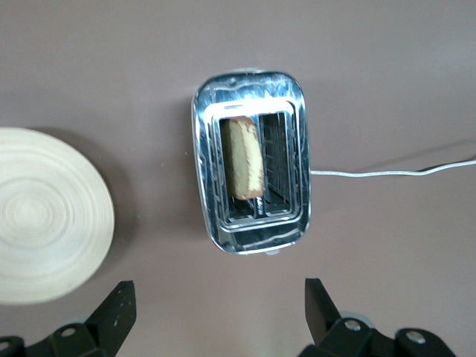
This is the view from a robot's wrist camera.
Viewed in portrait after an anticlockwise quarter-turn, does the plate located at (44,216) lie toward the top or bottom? bottom
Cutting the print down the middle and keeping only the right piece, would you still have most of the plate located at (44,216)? no
